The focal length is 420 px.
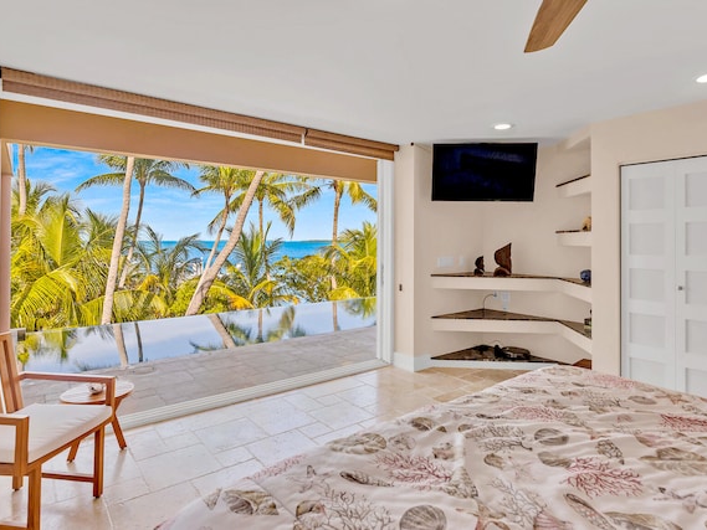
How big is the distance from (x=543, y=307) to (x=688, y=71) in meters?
2.70

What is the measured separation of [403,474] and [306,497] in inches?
11.4

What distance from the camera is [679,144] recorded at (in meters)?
3.14

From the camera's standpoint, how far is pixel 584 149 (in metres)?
4.20

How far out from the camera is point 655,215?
10.9 ft

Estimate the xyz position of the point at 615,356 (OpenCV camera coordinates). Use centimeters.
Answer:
(219, 77, 355)

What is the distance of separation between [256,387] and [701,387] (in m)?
3.52

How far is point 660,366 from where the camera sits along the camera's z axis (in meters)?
3.33

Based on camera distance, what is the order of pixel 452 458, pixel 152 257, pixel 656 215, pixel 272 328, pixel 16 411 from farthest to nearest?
pixel 152 257
pixel 272 328
pixel 656 215
pixel 16 411
pixel 452 458

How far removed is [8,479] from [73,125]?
2.44 meters

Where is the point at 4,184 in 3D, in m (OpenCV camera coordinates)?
(-3.08, -0.71, 3.75)

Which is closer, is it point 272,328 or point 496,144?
point 496,144

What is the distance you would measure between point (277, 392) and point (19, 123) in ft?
9.41

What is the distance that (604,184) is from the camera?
358 cm

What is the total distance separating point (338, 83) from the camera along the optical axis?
2.71 meters

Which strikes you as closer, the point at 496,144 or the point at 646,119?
the point at 646,119

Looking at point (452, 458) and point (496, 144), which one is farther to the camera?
point (496, 144)

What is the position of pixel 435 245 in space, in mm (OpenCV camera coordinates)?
(892, -217, 4620)

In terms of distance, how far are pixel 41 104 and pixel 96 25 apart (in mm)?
1445

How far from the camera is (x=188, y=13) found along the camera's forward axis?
1.90m

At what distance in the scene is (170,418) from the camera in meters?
3.19

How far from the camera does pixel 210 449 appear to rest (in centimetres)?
272

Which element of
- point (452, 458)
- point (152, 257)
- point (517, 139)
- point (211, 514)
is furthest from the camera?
point (152, 257)
